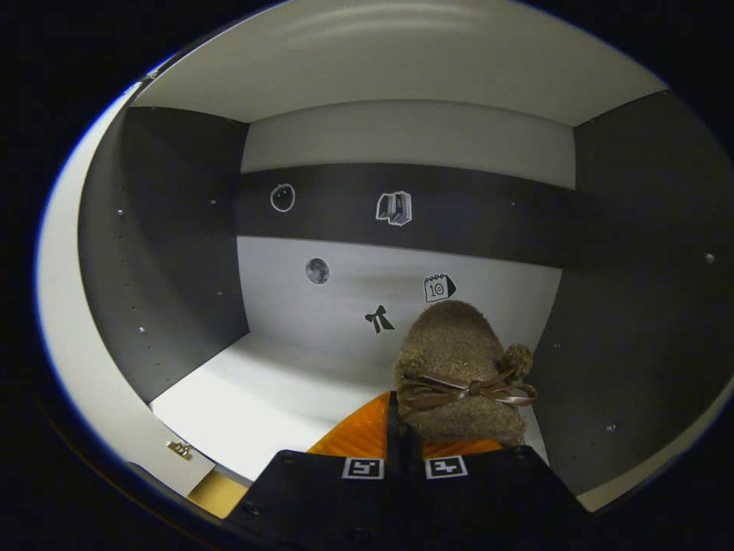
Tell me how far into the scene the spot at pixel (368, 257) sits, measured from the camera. About 32.4 cm.
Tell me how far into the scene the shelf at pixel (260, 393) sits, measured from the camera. About 27.8 cm.
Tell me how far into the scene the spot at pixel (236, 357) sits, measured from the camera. About 34.9 cm.
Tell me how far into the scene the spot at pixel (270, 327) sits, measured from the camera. About 41.5 cm.
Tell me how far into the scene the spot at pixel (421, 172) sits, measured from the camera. About 27.3 cm.
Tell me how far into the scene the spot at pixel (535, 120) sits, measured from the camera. About 20.1 cm.
